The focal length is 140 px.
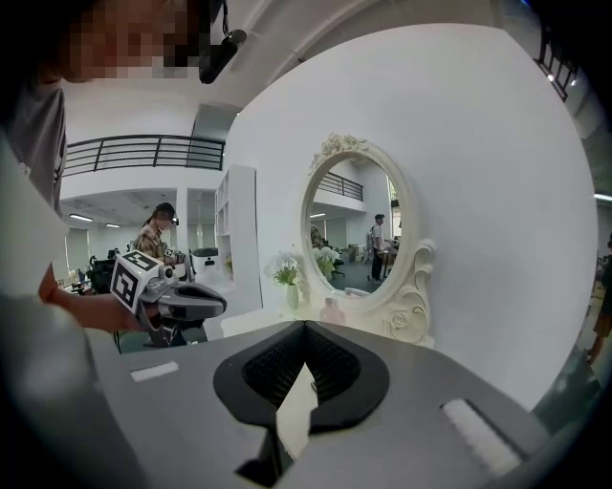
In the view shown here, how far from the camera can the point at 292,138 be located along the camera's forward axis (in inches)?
30.37

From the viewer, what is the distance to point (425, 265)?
0.33m

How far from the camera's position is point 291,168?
80.4 centimetres

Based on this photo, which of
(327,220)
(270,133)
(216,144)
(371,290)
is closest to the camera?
(371,290)

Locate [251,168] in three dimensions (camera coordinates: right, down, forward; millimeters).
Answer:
(-531, -774, 1252)

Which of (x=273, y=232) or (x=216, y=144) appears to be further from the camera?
(x=216, y=144)

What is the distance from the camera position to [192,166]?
2569mm

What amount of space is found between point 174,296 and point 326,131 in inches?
30.91

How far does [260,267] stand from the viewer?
4.407 feet

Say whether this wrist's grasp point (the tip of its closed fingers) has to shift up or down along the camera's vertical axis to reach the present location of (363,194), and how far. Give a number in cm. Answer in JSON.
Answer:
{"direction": "up", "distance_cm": 24.8}

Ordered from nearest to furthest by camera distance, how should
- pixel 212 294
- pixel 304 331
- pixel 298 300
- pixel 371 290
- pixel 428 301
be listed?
pixel 304 331 < pixel 212 294 < pixel 428 301 < pixel 371 290 < pixel 298 300

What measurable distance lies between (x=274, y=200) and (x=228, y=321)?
0.84m

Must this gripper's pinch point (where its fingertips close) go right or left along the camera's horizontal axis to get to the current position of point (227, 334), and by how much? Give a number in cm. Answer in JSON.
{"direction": "left", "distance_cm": 37.4}

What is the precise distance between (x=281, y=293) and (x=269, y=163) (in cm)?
101.9

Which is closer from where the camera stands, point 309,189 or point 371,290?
point 371,290

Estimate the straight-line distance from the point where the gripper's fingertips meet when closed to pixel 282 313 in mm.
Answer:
680

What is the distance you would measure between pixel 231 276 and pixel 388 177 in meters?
1.80

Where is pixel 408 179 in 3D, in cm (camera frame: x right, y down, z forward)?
(29.4, -19.8, 33.9)

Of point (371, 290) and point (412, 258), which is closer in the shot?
point (412, 258)

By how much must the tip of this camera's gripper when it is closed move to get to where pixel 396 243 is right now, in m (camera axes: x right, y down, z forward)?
(0.282, -0.069, 0.291)

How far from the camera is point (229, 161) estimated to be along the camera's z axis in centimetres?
232.8

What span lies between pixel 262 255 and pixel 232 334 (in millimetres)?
768

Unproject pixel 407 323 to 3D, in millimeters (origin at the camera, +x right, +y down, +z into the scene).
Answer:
(306, 226, 352)

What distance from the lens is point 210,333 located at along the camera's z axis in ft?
3.54

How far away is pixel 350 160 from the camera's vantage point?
49.3cm

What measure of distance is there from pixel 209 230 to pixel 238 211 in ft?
8.76

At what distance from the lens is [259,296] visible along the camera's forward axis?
54.48 inches
